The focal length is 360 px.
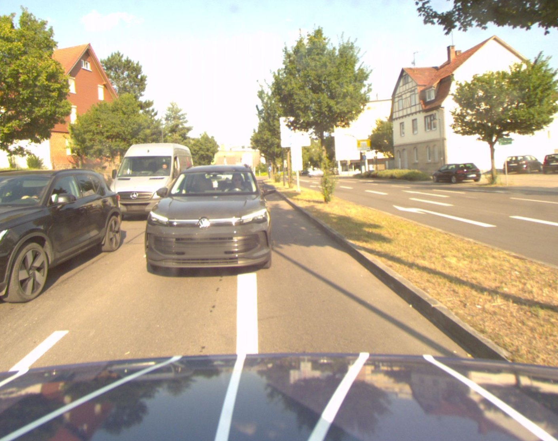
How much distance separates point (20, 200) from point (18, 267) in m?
2.35

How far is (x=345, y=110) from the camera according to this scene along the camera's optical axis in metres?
12.3

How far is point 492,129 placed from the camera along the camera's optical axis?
23.0 meters

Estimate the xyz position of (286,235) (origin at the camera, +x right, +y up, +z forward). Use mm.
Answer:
(146, -341, 9129)

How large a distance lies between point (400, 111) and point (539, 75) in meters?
21.3

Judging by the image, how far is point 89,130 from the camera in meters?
22.4

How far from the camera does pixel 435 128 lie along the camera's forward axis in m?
35.8

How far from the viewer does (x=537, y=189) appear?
68.1ft

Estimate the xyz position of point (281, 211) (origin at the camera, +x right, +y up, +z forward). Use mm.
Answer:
(25, 380, 13866)

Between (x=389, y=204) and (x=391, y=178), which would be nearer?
(x=389, y=204)

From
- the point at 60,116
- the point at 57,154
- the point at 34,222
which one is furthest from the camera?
the point at 57,154

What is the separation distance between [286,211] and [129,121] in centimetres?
1502

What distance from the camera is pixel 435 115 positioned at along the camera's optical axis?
33534mm

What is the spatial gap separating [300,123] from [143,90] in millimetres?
35111

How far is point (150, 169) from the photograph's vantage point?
49.4ft

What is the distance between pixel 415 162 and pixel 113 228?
3777 cm

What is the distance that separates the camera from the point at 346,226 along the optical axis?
947cm

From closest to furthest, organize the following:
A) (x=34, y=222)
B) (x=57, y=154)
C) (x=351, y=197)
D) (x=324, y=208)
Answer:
(x=34, y=222) → (x=324, y=208) → (x=351, y=197) → (x=57, y=154)

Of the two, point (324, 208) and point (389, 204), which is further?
point (389, 204)

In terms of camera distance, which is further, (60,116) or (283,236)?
(60,116)

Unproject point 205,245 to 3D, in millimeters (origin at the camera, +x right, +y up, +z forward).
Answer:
(-957, -312, 4644)

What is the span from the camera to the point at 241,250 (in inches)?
189

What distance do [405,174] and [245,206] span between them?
31.6 meters
